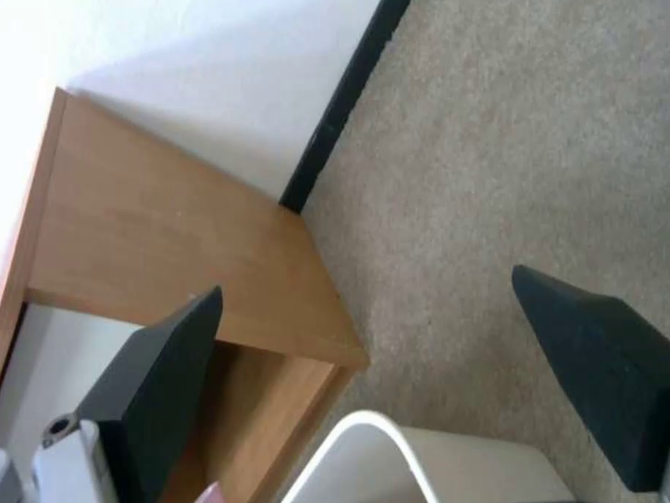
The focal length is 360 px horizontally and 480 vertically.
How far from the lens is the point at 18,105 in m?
0.498

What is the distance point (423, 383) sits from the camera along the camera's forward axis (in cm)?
51.2

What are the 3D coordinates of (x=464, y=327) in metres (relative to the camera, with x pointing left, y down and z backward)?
(-0.177, 0.077, -0.486)

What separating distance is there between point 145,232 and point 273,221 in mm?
277

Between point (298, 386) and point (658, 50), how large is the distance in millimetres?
559

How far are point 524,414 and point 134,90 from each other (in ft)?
2.082

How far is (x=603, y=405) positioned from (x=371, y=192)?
576mm

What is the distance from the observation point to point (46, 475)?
6.7 cm

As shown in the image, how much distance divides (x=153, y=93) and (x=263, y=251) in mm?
251

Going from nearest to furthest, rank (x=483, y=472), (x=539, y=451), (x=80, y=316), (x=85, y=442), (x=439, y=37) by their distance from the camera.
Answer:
1. (x=85, y=442)
2. (x=483, y=472)
3. (x=80, y=316)
4. (x=539, y=451)
5. (x=439, y=37)

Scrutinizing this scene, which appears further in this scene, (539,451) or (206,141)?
(206,141)

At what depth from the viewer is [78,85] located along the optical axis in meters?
0.516

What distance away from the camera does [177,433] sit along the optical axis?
0.098 metres

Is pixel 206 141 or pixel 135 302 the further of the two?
pixel 206 141

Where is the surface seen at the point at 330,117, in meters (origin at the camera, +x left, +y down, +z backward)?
(0.008, -0.199, -0.714)

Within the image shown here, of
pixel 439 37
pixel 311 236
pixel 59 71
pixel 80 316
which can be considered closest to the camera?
pixel 80 316

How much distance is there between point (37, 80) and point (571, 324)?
646 millimetres

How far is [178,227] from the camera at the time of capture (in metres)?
0.474

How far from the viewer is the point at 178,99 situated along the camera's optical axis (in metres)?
0.584

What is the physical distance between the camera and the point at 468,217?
51.2 centimetres

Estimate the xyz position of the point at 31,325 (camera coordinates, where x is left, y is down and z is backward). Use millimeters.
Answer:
(253, 46, -301)

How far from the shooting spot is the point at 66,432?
7.2cm

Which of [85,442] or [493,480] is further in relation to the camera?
[493,480]
